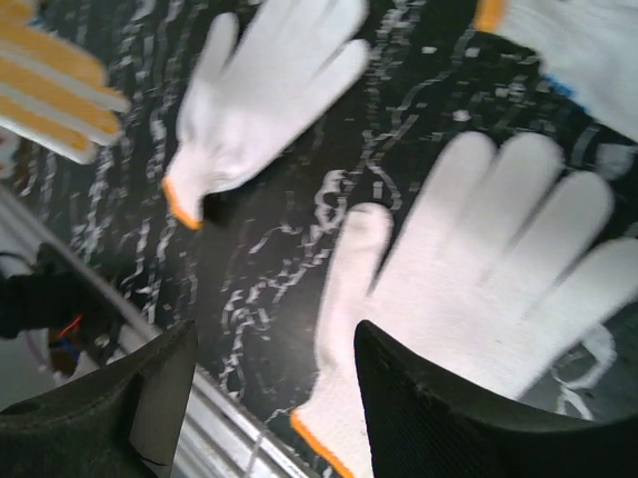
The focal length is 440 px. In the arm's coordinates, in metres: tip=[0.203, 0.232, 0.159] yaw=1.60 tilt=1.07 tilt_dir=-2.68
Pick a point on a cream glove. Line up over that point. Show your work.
Cream glove: at (585, 39)
Going straight down, the gripper lands at: (425, 315)
Error right in the picture ≈ 0.085 m
Error up in the picture ≈ 0.134 m
Picture right, in the arm's axes = (cos(yaw), sin(yaw)) = (cos(1.60), sin(1.60)) = (-0.029, 1.000)
Picture up, in the arm's axes = (-sin(yaw), cos(yaw)) = (-1.000, -0.029)
Move = error right × picture right + error up × picture up = 0.085 × (-0.029, 1.000) + 0.134 × (-1.000, -0.029) = (-0.136, 0.081) m
New position = tip + move = (0.203, 0.232) + (-0.136, 0.081) = (0.067, 0.313) m
Length of the move = √((-0.136)² + 0.081²) = 0.158 m
Lined up to begin with (within 0.02 m)? 0.158 ≥ 0.02, so no
